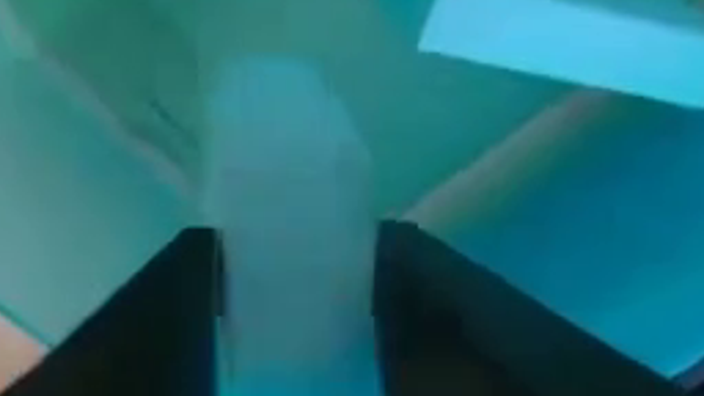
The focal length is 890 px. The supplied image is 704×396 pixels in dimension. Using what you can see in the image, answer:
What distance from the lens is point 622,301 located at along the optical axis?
0.625 feet

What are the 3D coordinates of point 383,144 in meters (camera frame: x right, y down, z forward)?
(0.006, -0.012, 0.207)

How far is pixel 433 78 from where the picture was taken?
0.200 m

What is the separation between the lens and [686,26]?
0.183 metres

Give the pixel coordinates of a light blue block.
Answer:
(287, 166)

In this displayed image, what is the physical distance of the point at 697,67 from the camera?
18.5 centimetres

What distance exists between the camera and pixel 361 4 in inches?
7.28

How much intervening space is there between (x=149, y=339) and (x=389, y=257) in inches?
1.27

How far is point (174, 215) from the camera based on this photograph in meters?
0.202

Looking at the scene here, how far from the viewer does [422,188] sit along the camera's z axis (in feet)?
0.710

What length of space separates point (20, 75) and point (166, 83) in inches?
1.20

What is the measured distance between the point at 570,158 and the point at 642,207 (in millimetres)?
22

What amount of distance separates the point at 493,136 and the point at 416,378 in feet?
0.427

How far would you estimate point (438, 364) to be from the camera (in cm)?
8.2

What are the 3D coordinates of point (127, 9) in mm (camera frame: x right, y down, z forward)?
(-45, -38, 173)
